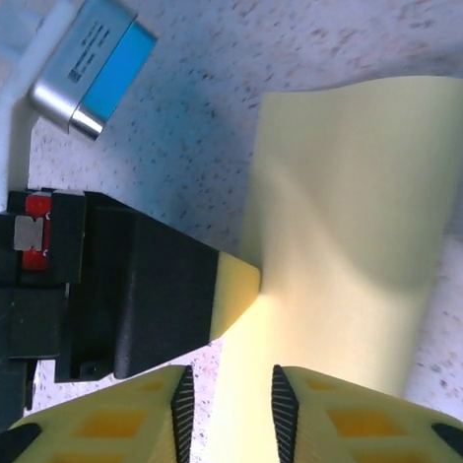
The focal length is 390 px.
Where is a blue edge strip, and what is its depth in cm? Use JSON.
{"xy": [129, 56], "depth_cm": 12.1}
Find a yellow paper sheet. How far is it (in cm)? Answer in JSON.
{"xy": [359, 163], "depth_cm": 15.1}
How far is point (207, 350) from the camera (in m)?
0.200
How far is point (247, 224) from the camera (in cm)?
18.0
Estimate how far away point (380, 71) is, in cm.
14.4
